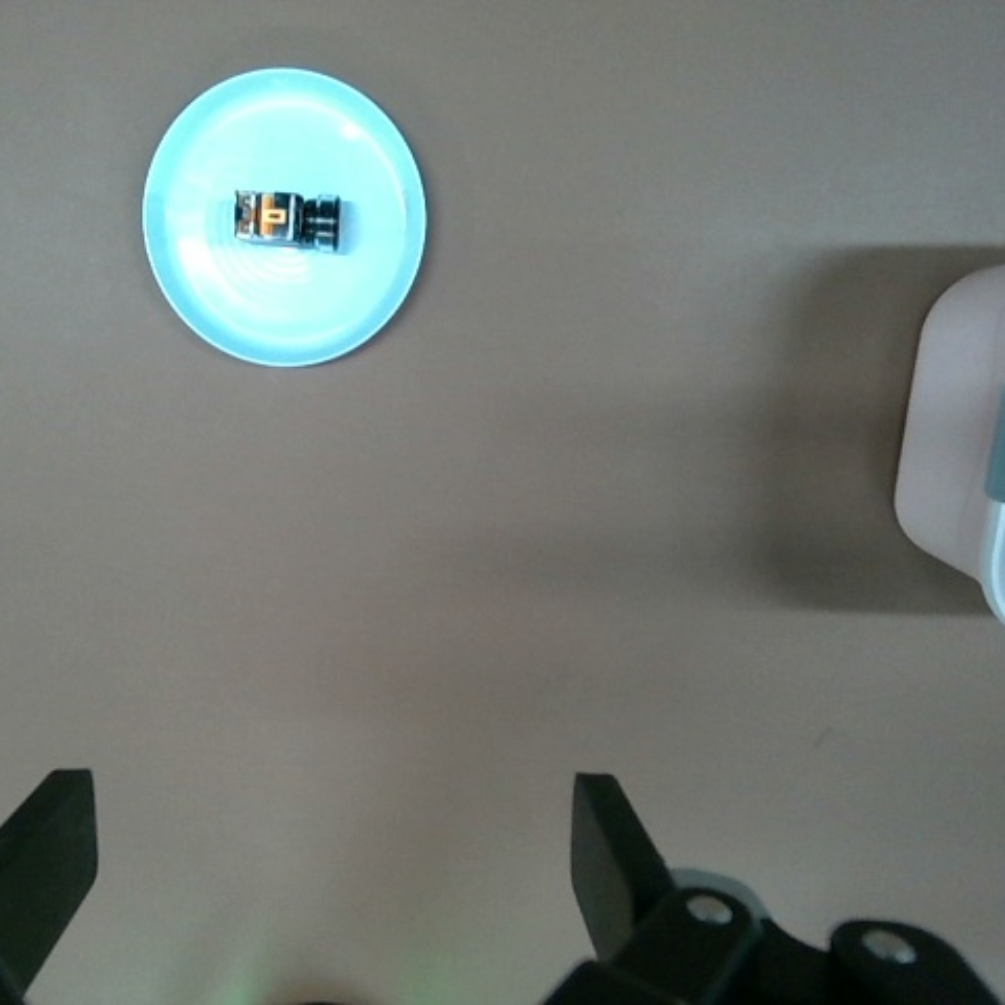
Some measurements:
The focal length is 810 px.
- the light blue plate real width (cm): 18.5
